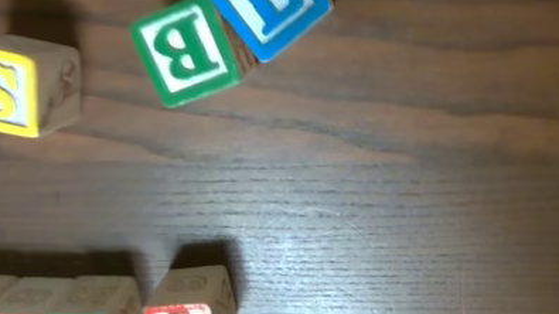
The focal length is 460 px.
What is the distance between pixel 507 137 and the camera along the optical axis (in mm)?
182

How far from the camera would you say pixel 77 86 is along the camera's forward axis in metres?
0.200

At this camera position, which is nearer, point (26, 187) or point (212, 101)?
point (212, 101)

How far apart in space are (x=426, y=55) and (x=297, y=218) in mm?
89

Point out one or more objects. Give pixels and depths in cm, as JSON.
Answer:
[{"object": "worktop", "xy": [452, 227], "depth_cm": 19.8}]

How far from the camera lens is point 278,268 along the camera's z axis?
21.8 centimetres

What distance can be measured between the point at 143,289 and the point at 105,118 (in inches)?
3.42

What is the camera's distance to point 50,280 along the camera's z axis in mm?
234

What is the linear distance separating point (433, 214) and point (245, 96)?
0.096 metres

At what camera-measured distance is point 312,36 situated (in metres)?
0.183

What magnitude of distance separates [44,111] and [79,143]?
33 millimetres

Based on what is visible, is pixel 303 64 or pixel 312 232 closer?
pixel 303 64

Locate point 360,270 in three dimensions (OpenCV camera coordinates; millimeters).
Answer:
(39, 54, 212)

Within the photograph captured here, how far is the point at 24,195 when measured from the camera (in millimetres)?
225

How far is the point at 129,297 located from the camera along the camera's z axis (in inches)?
8.86

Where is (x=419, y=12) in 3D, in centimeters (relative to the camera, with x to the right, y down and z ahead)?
(5.3, -5.5, 17.3)

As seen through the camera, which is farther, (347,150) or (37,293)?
(37,293)

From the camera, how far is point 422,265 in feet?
0.676
